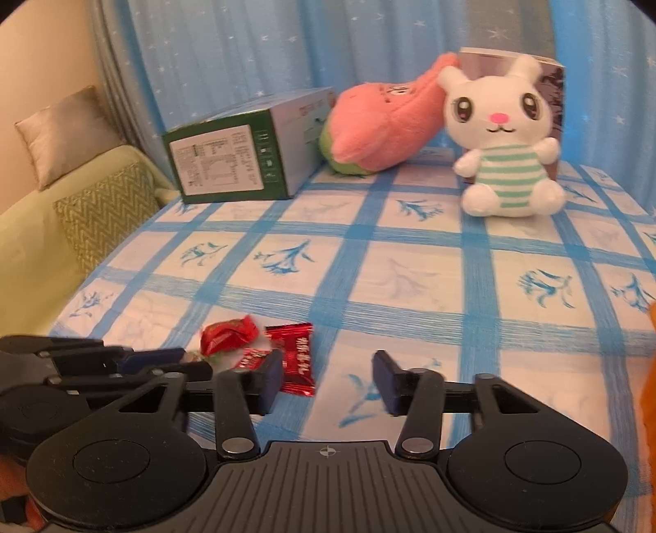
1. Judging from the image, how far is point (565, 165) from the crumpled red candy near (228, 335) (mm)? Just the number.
605
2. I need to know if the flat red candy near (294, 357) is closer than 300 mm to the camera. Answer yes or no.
yes
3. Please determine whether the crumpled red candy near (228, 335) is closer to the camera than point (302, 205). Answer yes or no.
yes
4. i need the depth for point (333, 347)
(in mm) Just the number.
218
